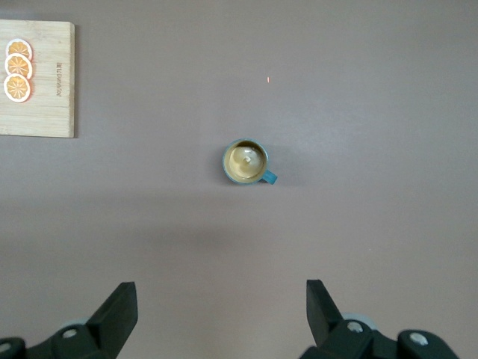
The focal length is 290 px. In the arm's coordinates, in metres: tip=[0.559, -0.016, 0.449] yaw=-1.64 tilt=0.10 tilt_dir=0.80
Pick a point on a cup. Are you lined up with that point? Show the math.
Cup: pixel (244, 157)
Where the gripper would land: (249, 197)
Offset right in the picture ≈ -0.009 m
Offset up in the picture ≈ 0.085 m
Picture right, in the arm's axes = (cos(yaw), sin(yaw)) = (cos(-1.64), sin(-1.64)) = (-0.069, -0.998)
Picture up, in the arm's axes = (-sin(yaw), cos(yaw)) = (0.998, -0.069)
Move = offset right × picture right + offset up × picture up = -0.009 × (-0.069, -0.998) + 0.085 × (0.998, -0.069) = (0.085, 0.003) m
Target = tip + move = (0.559, -0.016) + (0.085, 0.003) = (0.644, -0.013) m
Distance to move = √(0.085² + 0.003²) = 0.085 m
Lined up (within 0.02 m)? 0.085 ≥ 0.02, so no
